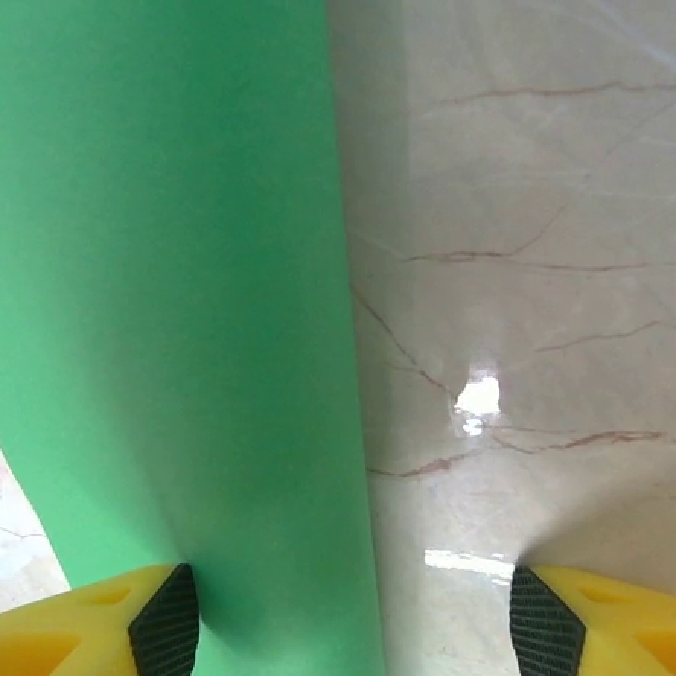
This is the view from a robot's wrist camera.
Check whether the green paper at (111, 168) sits less than 6 in away from the jaw tips. Yes or no?
yes
